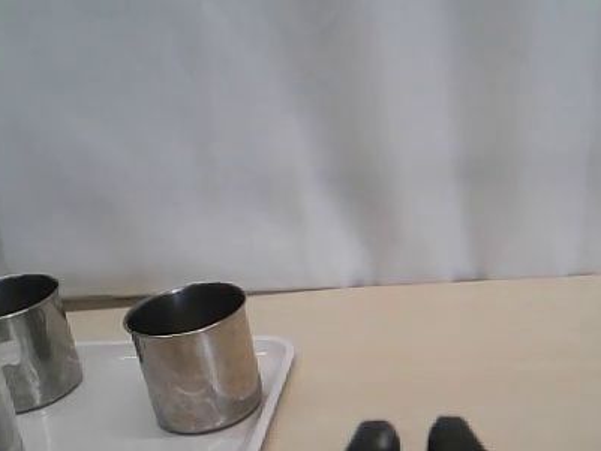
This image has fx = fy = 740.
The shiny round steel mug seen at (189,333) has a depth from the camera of 19.1 inches.
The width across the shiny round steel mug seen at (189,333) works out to 3.0 inches.
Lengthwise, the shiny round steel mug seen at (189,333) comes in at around 4.3 inches.
